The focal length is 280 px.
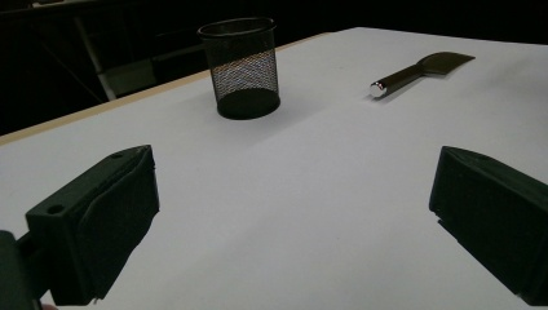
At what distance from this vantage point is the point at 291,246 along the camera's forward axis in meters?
0.189

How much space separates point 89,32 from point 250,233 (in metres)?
1.634

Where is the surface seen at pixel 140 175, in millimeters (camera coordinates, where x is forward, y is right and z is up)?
(83, -40, -6)

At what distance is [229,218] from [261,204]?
27mm

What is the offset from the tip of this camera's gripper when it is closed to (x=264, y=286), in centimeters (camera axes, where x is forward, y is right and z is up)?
(5.6, -1.6, -7.7)

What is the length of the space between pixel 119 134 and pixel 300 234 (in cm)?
26.4

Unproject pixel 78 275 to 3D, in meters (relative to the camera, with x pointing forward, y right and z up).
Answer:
(0.061, -0.043, -0.026)

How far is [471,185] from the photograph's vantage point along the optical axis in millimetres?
74

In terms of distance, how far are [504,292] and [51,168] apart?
0.393 meters

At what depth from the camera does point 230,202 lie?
0.750ft

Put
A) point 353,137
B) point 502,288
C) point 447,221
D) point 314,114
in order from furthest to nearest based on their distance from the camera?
1. point 314,114
2. point 353,137
3. point 502,288
4. point 447,221

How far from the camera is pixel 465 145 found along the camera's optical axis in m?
0.263

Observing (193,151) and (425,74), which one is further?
(425,74)

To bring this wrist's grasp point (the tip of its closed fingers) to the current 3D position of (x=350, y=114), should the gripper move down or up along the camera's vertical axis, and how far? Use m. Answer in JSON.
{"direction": "up", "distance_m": 0.050}

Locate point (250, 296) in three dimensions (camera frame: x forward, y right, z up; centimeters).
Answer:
(16.3, -1.4, -8.2)

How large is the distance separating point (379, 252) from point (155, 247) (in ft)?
0.500

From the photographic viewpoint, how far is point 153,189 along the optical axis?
0.090 meters

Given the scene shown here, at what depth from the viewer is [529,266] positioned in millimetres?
62

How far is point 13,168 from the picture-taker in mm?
299

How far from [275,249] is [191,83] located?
0.360 metres

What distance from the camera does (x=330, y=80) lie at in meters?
0.418

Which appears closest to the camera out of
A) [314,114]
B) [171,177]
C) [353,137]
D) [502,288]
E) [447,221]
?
[447,221]

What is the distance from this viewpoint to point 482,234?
72mm

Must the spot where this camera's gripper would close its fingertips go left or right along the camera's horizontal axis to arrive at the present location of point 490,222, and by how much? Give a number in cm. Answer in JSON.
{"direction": "right", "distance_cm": 4.4}

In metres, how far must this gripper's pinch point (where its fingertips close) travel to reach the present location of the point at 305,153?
0.165

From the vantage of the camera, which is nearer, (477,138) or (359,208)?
(359,208)

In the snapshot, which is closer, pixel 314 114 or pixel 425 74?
pixel 314 114
